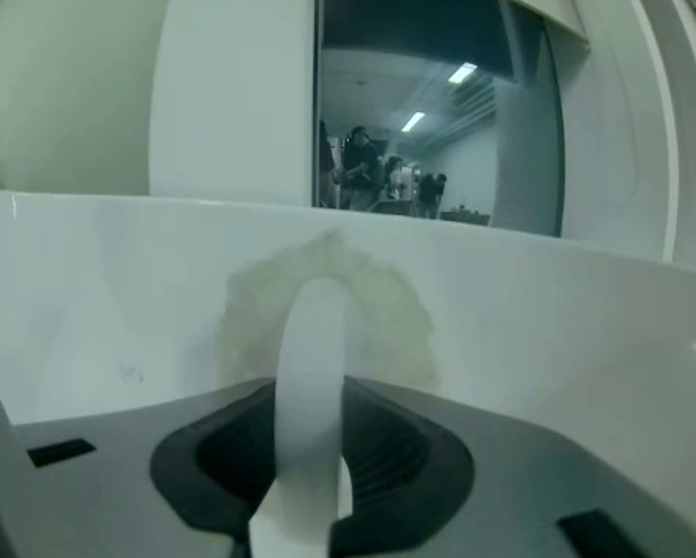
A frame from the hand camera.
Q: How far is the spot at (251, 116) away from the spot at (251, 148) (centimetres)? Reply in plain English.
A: 4.4 centimeters
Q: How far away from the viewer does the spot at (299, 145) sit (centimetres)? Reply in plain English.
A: Close to 25.8 centimeters.
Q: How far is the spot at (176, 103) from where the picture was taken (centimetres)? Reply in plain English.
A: Looks like 21.8 centimeters.
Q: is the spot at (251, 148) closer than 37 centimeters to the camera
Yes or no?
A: yes
